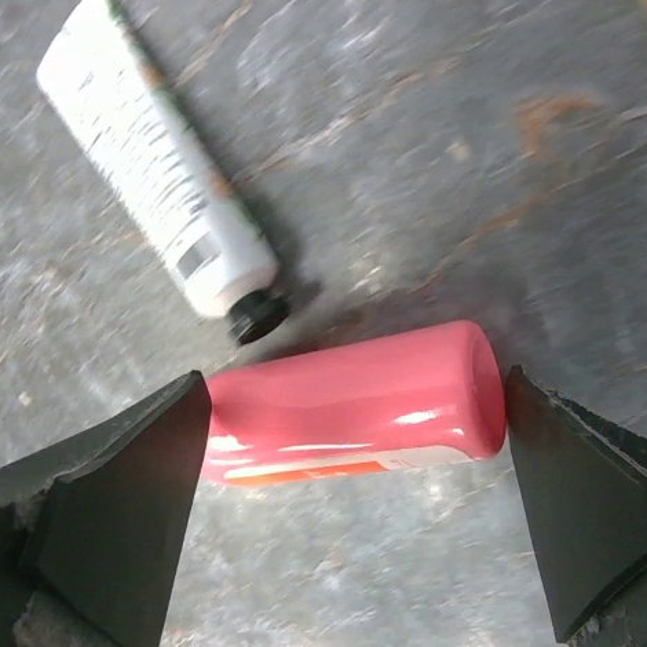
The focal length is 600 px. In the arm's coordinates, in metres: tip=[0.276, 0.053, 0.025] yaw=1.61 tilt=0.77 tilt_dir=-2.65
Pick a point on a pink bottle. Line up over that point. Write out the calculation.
Pink bottle: at (379, 405)
Going straight down, the gripper lands at: (355, 385)
Gap right in the picture ≈ 0.011 m
Gap up in the picture ≈ 0.001 m
Picture right, in the arm's axes = (cos(yaw), sin(yaw)) = (cos(1.61), sin(1.61)) = (-0.039, 0.999)
Picture up, in the arm's axes = (-sin(yaw), cos(yaw)) = (-0.999, -0.039)
Move = gap right × picture right + gap up × picture up = 0.011 × (-0.039, 0.999) + 0.001 × (-0.999, -0.039) = (-0.001, 0.011) m
Target = tip + move = (0.276, 0.053) + (-0.001, 0.011) = (0.275, 0.064) m
Length of the move = √((-0.001)² + 0.011²) = 0.011 m
Lined up to begin with (within 0.02 m)? 0.011 < 0.02, so yes
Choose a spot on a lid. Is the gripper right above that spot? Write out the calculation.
Lid: at (256, 313)
Going straight down, the gripper lands at: (355, 385)
Gap right in the picture ≈ -0.029 m
Gap up in the picture ≈ 0.016 m
Picture right, in the arm's axes = (cos(yaw), sin(yaw)) = (cos(1.61), sin(1.61)) = (-0.039, 0.999)
Picture up, in the arm's axes = (-sin(yaw), cos(yaw)) = (-0.999, -0.039)
Move = gap right × picture right + gap up × picture up = -0.029 × (-0.039, 0.999) + 0.016 × (-0.999, -0.039) = (-0.015, -0.030) m
Target = tip + move = (0.276, 0.053) + (-0.015, -0.030) = (0.261, 0.023) m
Length of the move = √((-0.015)² + (-0.030)²) = 0.034 m
Lined up (within 0.02 m)? 0.034 ≥ 0.02, so no
